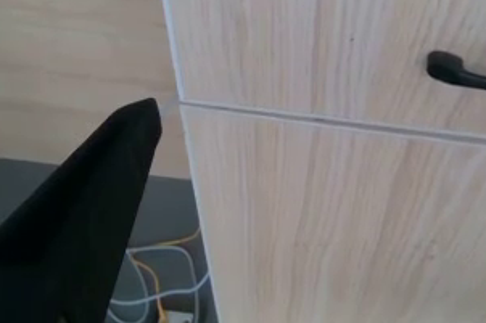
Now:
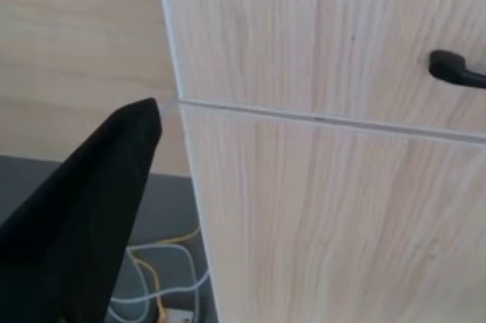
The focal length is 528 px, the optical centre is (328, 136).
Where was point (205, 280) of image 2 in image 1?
[204, 282]
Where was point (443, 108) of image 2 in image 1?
[441, 108]
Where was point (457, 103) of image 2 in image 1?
[455, 104]
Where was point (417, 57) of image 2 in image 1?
[415, 57]
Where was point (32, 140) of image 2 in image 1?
[33, 142]
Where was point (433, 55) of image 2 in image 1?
[431, 56]
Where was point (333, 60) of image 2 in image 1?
[333, 61]
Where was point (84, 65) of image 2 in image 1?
[84, 67]
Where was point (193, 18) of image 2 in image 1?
[194, 20]
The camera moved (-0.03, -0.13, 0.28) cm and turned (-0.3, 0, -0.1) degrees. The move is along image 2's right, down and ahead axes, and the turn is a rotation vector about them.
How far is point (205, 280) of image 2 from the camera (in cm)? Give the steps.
In image 1: (204, 282)
Lens distortion: small
Corrected for the turn = (204, 282) rotated by (0.3, 0, 0.1) degrees = (204, 279)
Parallax in x = 204 − 205 = -1 px, too small to triangulate
Depth by eye ≈ 115.8 cm
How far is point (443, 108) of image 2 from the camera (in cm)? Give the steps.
In image 1: (441, 108)
Lens distortion: small
Corrected for the turn = (441, 108) rotated by (0.3, 0, 0.1) degrees = (441, 105)
Parallax in y = 105 − 108 = -3 px, too small to triangulate
Depth by eye ≈ 36.8 cm
